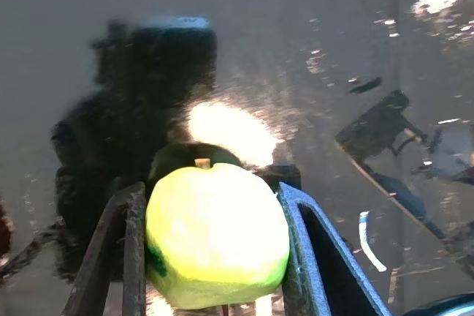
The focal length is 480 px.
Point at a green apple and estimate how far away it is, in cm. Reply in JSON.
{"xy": [217, 234], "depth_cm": 9.3}
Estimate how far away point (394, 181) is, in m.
0.126
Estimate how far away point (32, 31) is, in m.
0.112
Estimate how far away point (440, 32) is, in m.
0.115
